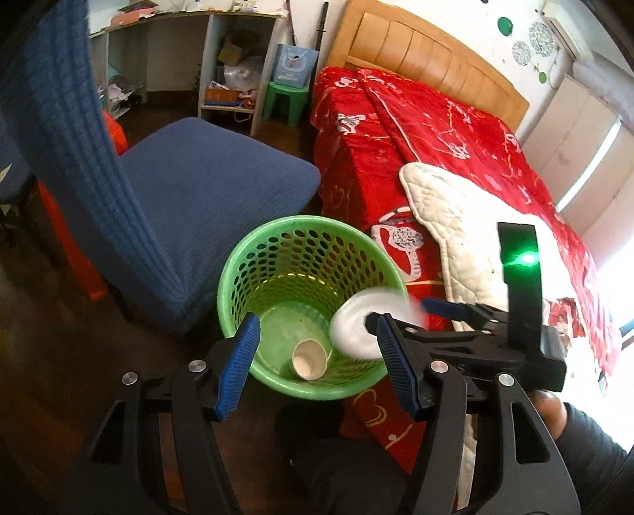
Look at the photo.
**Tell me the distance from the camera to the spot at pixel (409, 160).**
21.5 inches

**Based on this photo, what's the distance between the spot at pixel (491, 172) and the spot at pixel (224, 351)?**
42.9 inches

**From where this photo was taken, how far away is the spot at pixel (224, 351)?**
3.4 inches

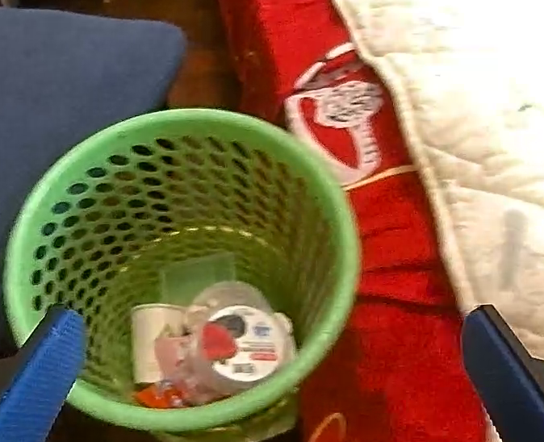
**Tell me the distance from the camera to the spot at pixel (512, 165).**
11.4 inches

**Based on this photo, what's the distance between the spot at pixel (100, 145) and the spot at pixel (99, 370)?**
8.6 inches

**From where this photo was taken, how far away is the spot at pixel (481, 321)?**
3.9 inches

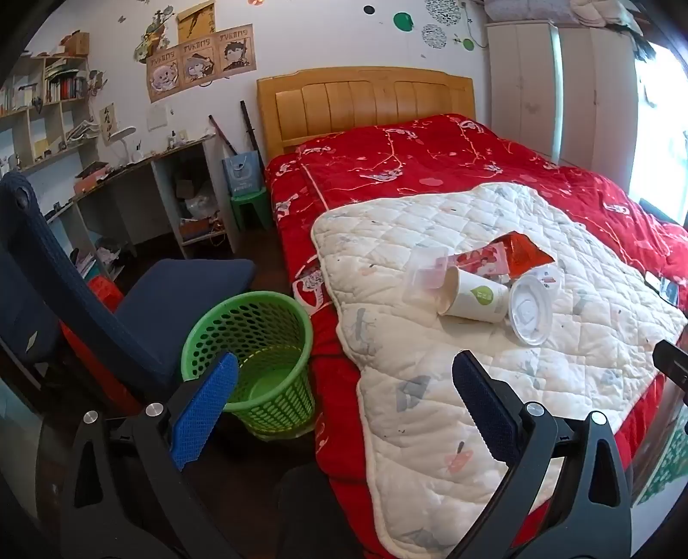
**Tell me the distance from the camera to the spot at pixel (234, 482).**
22.3 inches

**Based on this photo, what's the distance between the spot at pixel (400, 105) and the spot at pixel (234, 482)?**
90.9 inches

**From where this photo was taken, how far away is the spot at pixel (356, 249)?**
19.3 inches

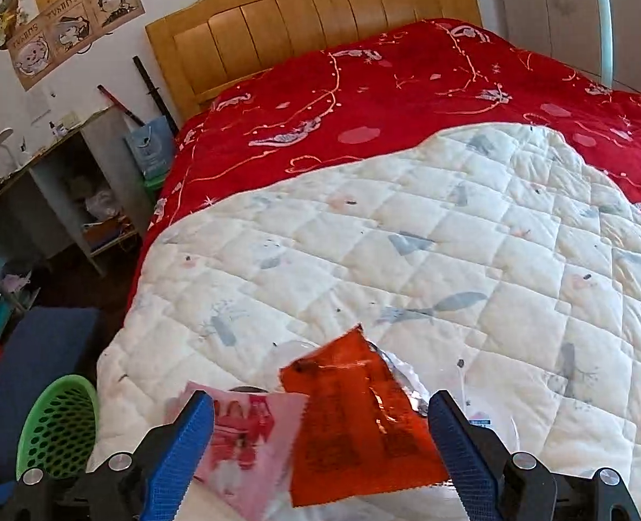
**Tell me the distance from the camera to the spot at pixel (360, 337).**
6.8 inches

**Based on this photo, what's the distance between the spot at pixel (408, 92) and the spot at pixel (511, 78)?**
17.2 inches

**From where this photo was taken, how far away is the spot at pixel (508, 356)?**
8.7 inches

